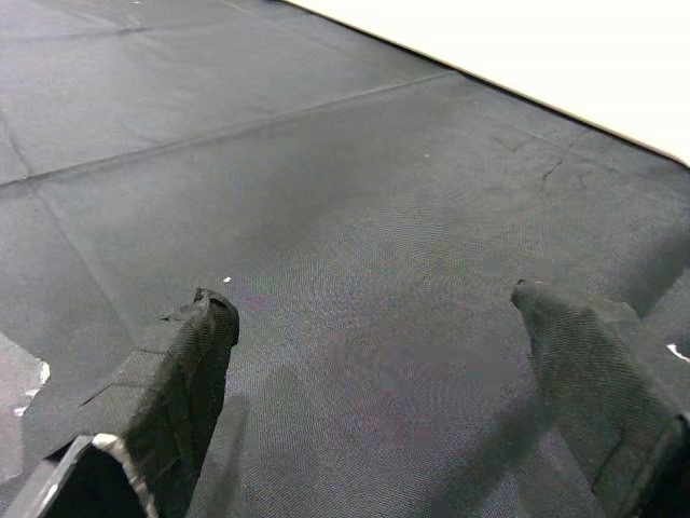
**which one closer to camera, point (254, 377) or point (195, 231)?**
Point (254, 377)

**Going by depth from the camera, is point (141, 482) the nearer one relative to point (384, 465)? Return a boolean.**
True

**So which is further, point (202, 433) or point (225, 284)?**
Point (225, 284)

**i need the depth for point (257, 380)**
Around 13.7 cm

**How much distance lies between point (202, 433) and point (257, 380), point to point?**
Around 5.6 cm

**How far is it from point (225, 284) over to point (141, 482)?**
Around 10.7 cm

